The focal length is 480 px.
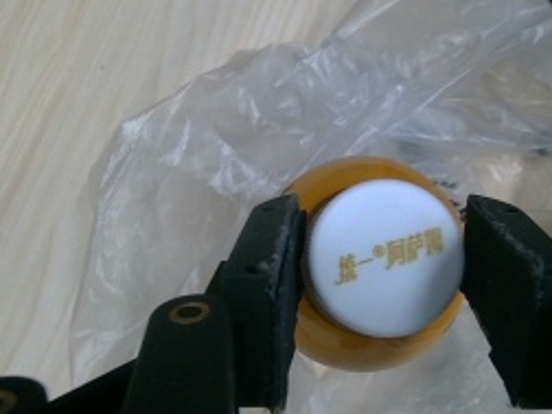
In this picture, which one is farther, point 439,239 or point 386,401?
point 386,401

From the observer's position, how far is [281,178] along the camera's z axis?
22.2 centimetres

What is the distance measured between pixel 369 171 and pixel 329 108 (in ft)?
0.327

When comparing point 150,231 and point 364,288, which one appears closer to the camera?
point 364,288

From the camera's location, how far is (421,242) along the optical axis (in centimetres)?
8.6

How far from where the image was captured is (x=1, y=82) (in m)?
0.278

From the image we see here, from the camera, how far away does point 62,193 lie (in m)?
0.267

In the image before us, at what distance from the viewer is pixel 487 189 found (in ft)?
0.789

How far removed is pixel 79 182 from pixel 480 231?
229 millimetres

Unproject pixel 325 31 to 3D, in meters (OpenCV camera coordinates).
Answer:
(0.028, -0.099, 0.267)

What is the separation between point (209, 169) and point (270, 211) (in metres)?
0.133

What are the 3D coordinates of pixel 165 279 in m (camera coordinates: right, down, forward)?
(-0.048, 0.032, 0.222)

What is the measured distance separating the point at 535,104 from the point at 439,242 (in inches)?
7.55

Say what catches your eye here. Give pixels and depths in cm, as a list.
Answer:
- white cap (386, 259): 8.6 cm

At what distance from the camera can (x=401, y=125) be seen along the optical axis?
9.08 inches

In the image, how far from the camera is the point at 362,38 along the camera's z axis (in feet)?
0.655

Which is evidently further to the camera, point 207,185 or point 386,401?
point 207,185

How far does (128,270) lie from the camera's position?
21.6cm
